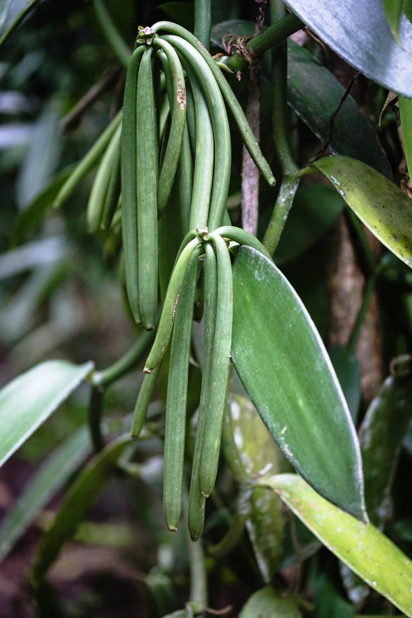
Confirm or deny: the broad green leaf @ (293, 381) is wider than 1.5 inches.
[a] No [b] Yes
b
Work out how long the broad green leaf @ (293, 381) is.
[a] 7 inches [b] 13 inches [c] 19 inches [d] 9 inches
a
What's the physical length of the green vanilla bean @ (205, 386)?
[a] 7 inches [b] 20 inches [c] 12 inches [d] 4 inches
a
